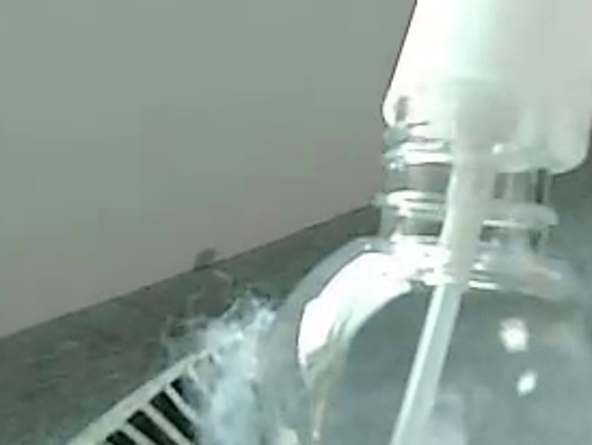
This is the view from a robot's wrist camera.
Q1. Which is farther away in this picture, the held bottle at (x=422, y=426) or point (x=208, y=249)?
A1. Point (x=208, y=249) lies farther out.

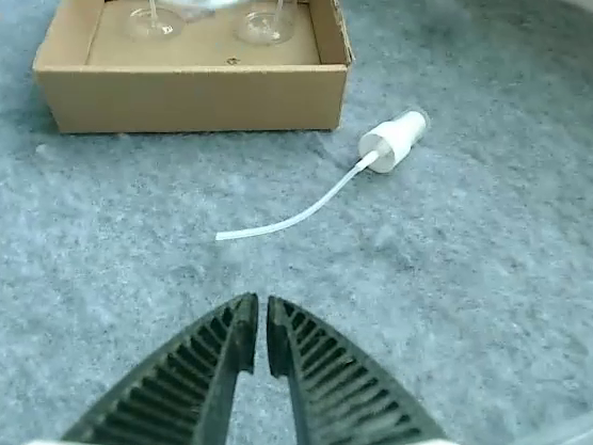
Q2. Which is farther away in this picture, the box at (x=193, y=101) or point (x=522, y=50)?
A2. Point (x=522, y=50) lies farther out.

